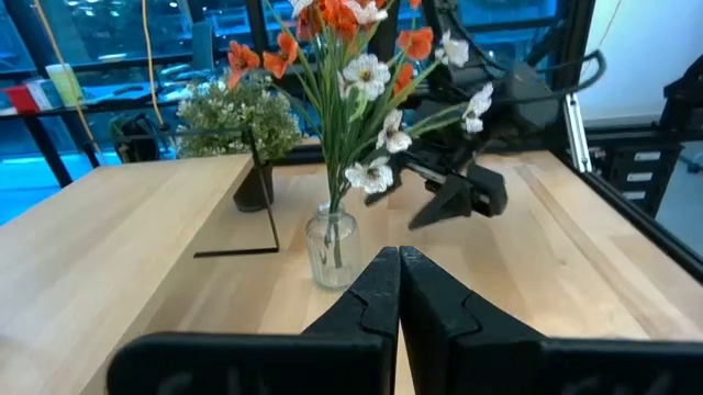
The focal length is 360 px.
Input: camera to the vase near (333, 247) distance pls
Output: Estimated at 401mm.
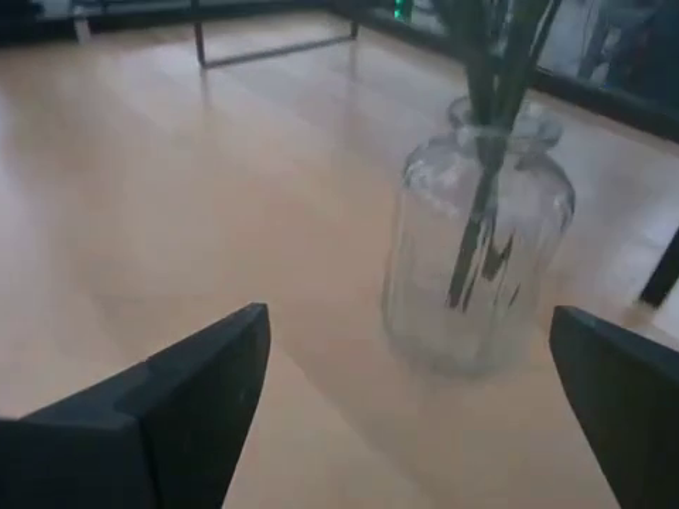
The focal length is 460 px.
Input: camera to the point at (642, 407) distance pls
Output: Estimated at 74mm.
